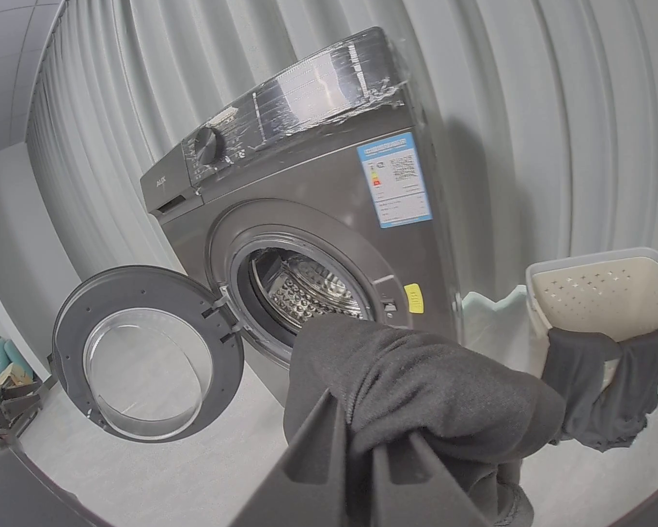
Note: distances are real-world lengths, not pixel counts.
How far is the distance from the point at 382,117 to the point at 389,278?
0.23 meters

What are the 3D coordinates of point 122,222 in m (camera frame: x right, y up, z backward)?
(-1.575, 0.288, -1.608)

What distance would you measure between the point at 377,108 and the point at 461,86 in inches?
22.83

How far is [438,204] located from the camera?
0.987 feet

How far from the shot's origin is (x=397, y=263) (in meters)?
0.35

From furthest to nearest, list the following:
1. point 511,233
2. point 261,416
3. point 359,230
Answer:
1. point 261,416
2. point 511,233
3. point 359,230

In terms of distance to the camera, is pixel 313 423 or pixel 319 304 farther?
pixel 319 304

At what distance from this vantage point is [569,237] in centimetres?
65.4

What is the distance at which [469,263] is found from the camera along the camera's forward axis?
35.19 inches

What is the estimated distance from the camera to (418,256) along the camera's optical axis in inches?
13.11

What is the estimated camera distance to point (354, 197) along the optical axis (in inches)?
12.85

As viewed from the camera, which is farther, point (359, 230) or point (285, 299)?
point (285, 299)

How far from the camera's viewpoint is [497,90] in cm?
57.2

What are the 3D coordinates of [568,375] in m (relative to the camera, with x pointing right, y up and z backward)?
(0.400, -0.198, -0.295)

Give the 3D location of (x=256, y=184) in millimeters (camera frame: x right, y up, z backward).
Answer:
(-114, 121, -375)

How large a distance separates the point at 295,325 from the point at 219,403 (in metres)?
0.30

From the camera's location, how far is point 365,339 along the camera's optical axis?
9.8 centimetres

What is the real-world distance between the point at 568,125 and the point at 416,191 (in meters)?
0.76

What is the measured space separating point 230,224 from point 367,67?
13.90 inches

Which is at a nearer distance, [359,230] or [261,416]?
[359,230]

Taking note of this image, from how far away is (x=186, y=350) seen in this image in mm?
531

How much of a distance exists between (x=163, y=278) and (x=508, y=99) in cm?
107.6

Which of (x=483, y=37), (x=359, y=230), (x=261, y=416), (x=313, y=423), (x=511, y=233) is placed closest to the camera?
(x=313, y=423)
